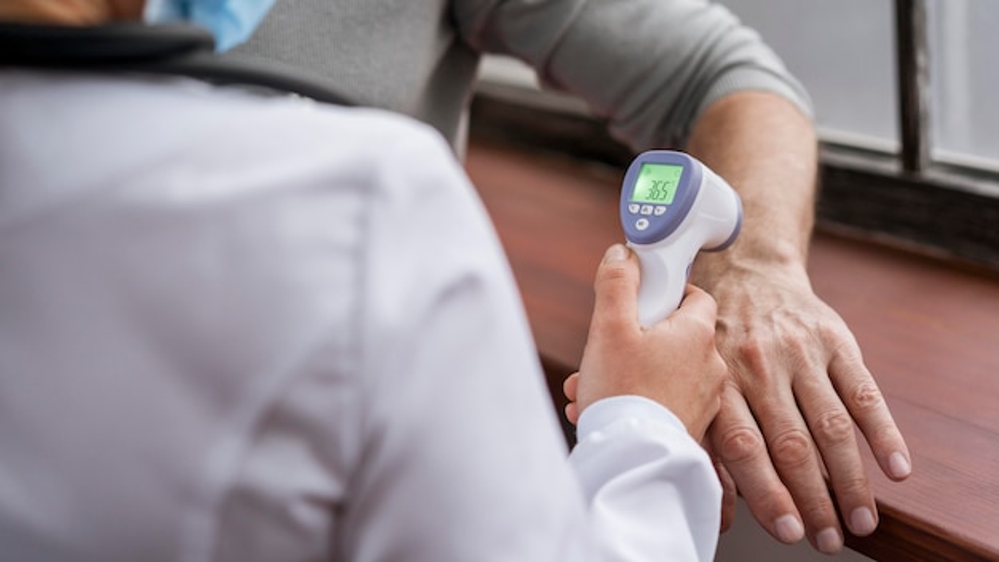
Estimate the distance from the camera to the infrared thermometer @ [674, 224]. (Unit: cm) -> Approx. 86.4 cm
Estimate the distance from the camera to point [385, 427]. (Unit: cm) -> Approx. 61.4 cm
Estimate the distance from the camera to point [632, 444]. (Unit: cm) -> Approx. 73.8 cm
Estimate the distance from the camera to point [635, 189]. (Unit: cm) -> Approx. 88.9 cm
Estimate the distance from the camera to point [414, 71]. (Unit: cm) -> Approx. 111.4 cm
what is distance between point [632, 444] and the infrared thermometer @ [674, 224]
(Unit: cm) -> Approx. 16.9 cm
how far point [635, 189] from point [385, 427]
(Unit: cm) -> Approx. 32.0 cm
